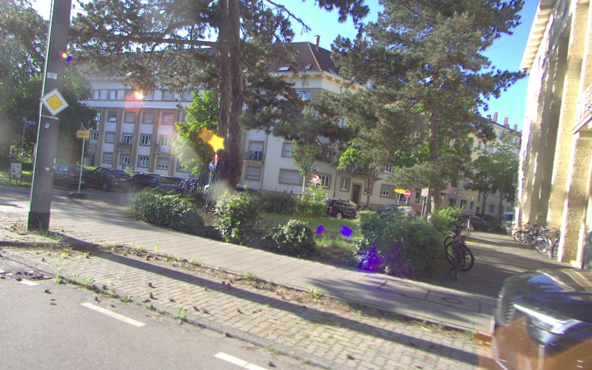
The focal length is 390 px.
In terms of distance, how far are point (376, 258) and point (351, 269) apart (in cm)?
53

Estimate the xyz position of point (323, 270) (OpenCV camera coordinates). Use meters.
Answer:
(0.52, 1.57, 7.36)

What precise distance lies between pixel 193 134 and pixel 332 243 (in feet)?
90.0

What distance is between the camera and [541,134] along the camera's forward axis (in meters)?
24.5

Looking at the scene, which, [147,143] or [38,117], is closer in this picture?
[38,117]

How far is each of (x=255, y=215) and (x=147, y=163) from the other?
50.9m

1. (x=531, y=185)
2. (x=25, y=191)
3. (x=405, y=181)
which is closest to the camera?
(x=25, y=191)

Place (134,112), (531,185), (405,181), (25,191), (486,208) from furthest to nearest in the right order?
(486,208), (134,112), (531,185), (405,181), (25,191)

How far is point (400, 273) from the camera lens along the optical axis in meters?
7.56

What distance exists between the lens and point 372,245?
777 cm

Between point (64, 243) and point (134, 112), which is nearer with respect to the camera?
point (64, 243)

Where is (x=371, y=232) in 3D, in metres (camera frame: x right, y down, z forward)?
(1.51, 0.93, 7.89)

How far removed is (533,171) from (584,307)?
93.7 feet

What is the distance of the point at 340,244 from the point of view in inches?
425

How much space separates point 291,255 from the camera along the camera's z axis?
8.45 meters

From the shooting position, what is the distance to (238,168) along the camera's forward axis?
13346 millimetres

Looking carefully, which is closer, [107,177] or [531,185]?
[107,177]

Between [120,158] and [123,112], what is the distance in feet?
22.4

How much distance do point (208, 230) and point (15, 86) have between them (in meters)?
30.7

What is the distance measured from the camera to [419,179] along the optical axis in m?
22.3

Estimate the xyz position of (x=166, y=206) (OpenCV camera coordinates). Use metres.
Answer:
(-3.49, 0.56, 10.13)

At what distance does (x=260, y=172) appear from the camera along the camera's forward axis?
157 ft

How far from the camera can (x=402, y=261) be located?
7.58 m
